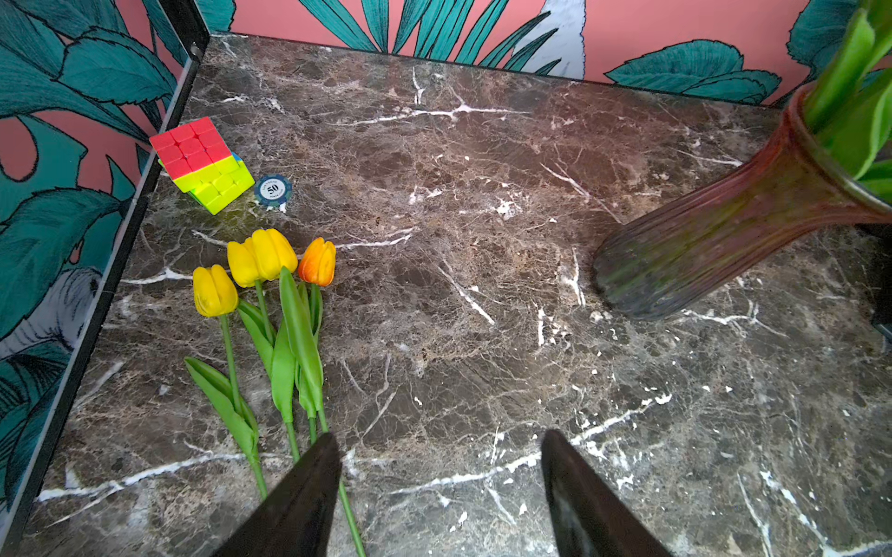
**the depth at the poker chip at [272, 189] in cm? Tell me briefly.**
Around 35.5 cm.

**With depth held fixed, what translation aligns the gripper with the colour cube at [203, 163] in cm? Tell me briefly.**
22.1 cm to the left and 3.9 cm up, then it's aligned.

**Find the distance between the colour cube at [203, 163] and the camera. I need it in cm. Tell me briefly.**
The colour cube at [203, 163] sits about 29.5 cm away.

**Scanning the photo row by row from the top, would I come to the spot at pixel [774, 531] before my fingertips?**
No.

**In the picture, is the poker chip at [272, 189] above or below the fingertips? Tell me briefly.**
The poker chip at [272, 189] appears above the fingertips in the picture.

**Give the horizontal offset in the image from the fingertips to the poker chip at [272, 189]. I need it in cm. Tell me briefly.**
Close to 18.7 cm to the left.

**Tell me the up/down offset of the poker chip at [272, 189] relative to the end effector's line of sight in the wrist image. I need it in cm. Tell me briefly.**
Approximately 0.4 cm up.

